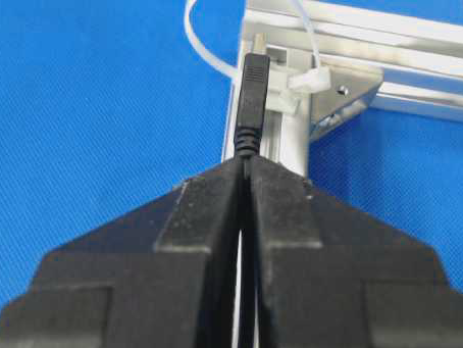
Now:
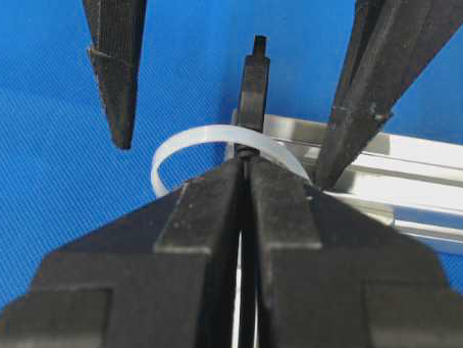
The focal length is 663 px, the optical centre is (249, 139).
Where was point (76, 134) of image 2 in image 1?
[114, 17]
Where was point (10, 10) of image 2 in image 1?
out of view
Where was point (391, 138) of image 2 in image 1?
[378, 16]
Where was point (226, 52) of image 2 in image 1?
out of view
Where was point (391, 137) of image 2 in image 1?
[378, 15]
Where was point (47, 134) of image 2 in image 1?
[90, 17]
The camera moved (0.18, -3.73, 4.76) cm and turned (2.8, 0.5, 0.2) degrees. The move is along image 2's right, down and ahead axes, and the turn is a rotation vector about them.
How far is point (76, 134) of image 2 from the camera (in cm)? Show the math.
Match in image 1: (114, 17)
Lens distortion: small
Corrected for the turn = (114, 17) rotated by (-2.8, -0.5, -0.2) degrees = (109, 51)
Disparity in y = 51 − 134 = -83 px
Pixels from centre = 51 − 139 = -88 px
Depth = (focal length × move down − pixels from centre × move ahead) / disparity = (663 × (-3.73) − (-88) × 4.76) / (-83) = (-2472.99 − (-418.88)) / (-83) = -2054.11 / (-83) = 24.7 cm
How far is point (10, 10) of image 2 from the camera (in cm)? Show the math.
Match in image 1: out of view, so can't triangulate
Depth by eye ≈ 27.9 cm
